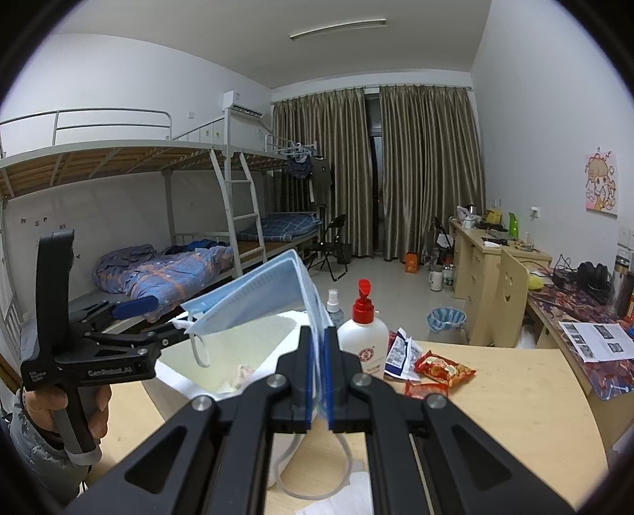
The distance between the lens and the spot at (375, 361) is 0.3 meters.
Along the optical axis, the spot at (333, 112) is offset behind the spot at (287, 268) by 3.1 meters.
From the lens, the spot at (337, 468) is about 0.2 meters away.
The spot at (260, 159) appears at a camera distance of 2.5 meters.
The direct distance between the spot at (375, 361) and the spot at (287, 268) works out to 0.2 meters.
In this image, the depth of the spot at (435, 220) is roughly 2.7 meters.
